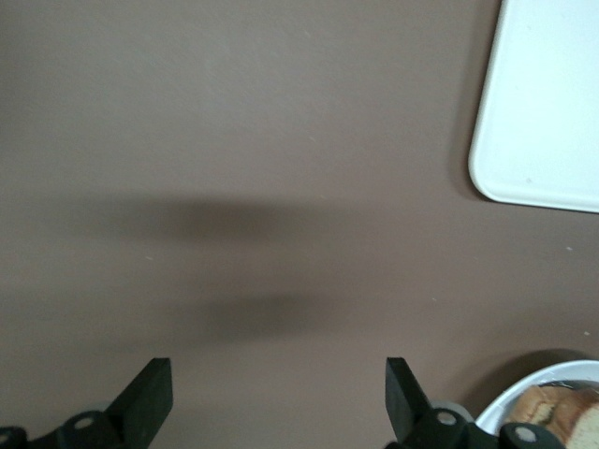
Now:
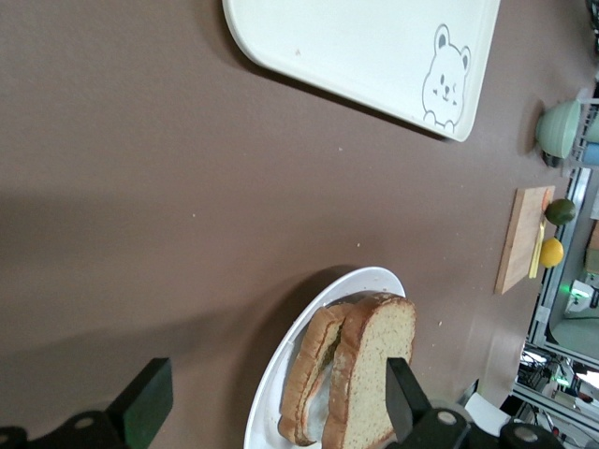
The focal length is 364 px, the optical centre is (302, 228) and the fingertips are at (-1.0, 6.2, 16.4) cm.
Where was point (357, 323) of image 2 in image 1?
[570, 410]
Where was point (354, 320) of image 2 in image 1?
[568, 407]
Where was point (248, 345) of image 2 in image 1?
[463, 397]
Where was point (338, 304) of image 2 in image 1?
[553, 386]
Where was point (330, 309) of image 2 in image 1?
[544, 389]
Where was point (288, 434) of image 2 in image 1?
out of view
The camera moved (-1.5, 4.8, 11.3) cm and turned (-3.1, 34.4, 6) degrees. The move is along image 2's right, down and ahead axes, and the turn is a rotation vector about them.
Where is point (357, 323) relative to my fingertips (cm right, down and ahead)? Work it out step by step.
In image 1: (570, 410)
Lens distortion: small, but the parallax is too slight for a reliable depth
Depth by eye: about 28.1 cm
Right of the camera = (x - centre x) * depth / focal length = (357 - 302) * 28.1 / 364 = 4.2 cm
Down from the camera = (y - centre y) * depth / focal length = (323 - 228) * 28.1 / 364 = 7.3 cm
From the fingertips = (right, down, depth) - fingertips = (4.2, 7.3, 28.1) - (-1.0, 6.2, 16.4) = (5.2, 1.1, 11.7) cm
Between the fingers? no
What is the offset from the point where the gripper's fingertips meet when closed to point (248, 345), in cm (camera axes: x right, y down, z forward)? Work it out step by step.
In image 1: (463, 397)
Lens distortion: small
Corrected for the turn = (463, 397) rotated by (3.1, -34.4, -6) degrees = (248, 356)
Disparity in y = 356 - 345 = 11 px
Pixels from centre = 356 - 228 = 128 px
Depth = (focal length * move down - pixels from centre * move ahead) / disparity = (364 * 4.8 - 128 * 11.3) / 11 = (1747.2 - 1446.4) / 11 = 300.8 / 11 = 27.3 cm
Right of the camera = (x - centre x) * depth / focal length = (248 - 302) * 27.3 / 364 = -4.0 cm
Down from the camera = (y - centre y) * depth / focal length = (345 - 228) * 27.3 / 364 = 8.8 cm
From the fingertips = (right, down, depth) - fingertips = (-4.0, 8.8, 27.3) - (-1.0, 6.2, 16.4) = (-3.0, 2.6, 10.9) cm
Between the fingers? no
